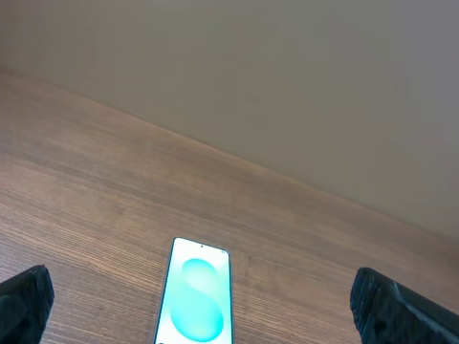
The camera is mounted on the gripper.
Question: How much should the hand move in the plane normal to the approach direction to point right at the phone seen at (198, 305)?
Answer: Left 0.8cm / down 17.2cm.

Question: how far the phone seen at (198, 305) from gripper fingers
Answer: Roughly 22.2cm.

